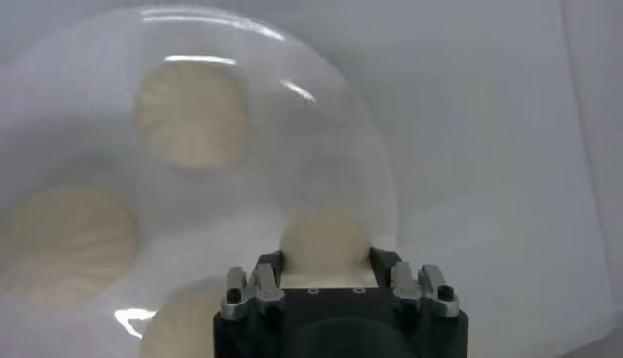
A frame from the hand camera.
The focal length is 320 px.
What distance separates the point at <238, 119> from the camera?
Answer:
25.7 cm
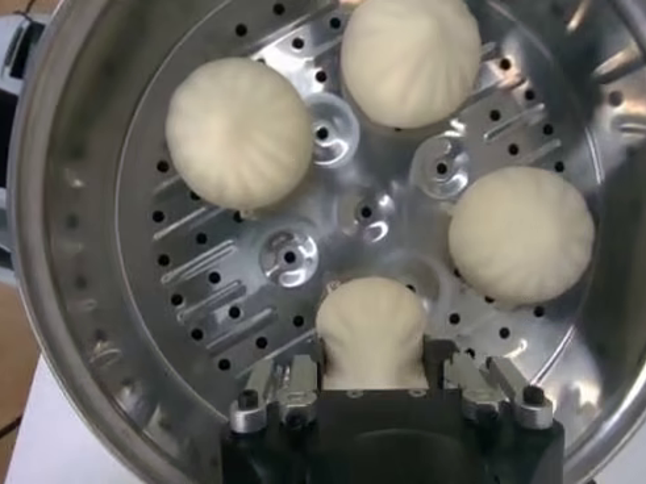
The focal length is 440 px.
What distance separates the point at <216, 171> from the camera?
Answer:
21.5 cm
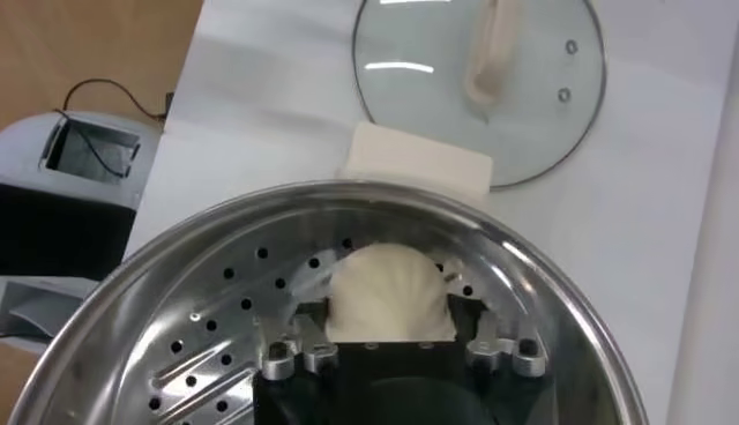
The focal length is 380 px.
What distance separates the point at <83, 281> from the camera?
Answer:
84.5 cm
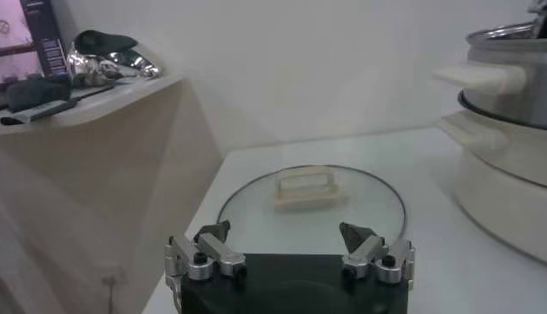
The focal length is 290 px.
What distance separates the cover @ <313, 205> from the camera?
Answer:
44.8 cm
